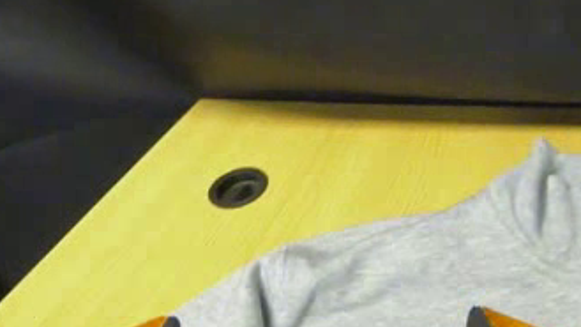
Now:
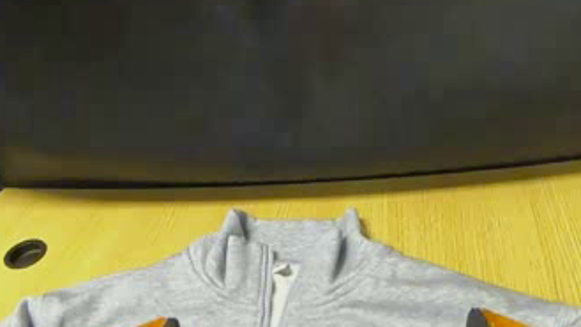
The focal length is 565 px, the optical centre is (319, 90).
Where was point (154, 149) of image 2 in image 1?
[436, 57]
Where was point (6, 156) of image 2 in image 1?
[210, 58]
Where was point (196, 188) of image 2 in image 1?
[466, 106]
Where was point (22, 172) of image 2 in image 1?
[228, 79]
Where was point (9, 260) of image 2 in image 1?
[215, 196]
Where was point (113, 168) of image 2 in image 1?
[370, 80]
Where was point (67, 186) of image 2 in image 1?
[288, 98]
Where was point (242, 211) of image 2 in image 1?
[547, 142]
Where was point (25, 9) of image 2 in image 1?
out of view
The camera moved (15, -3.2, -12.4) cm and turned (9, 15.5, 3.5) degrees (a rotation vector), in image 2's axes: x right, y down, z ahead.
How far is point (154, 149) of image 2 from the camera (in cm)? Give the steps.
Same point in image 1: (436, 57)
Lens distortion: too large to triangulate
Depth by eye ≈ 59.6 cm
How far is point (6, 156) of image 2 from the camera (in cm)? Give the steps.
Same point in image 1: (210, 58)
Lens distortion: too large to triangulate
Depth by eye ≈ 62.2 cm
